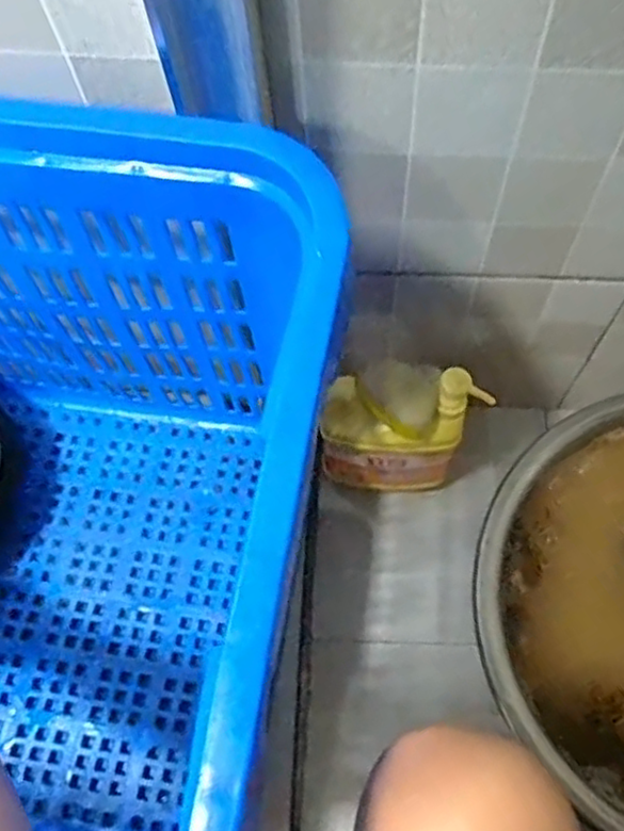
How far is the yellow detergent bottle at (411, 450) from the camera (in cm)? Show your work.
Edge pixels: (323, 405), (495, 405)
Physical size ≈ 18.0 cm
Size in the image = 495 - 323 = 172 px
Focal length ≈ 700 px
Depth = focal length * physical size / size in the image = 700 * 18.0 / 172 = 73.3 cm
